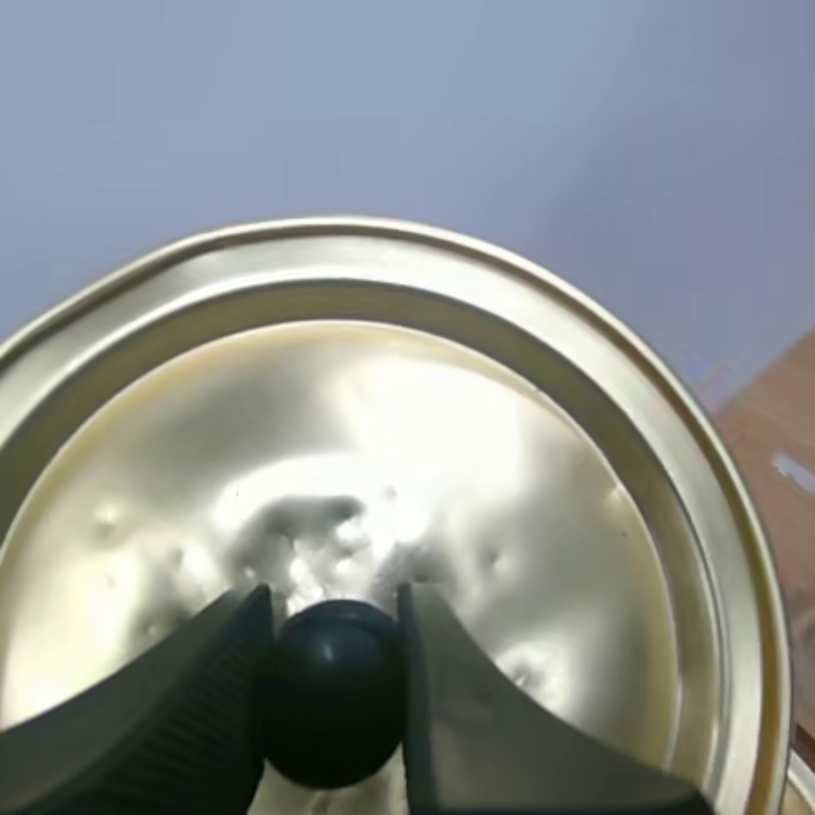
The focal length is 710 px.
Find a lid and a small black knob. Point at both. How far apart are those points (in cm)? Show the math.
Lid: at (316, 409), depth ≈ 14.9 cm
Small black knob: at (332, 691), depth ≈ 11.4 cm
Difference across the image ≈ 4.7 cm
Depth difference = 14.9 - 11.4 = 3.5 cm
Total distance = √(difference across the image² + depth difference²) = √(4.7² + 3.5²) = 5.9 cm
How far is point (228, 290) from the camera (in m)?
0.144
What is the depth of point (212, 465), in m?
0.146
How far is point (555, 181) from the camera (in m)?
0.328
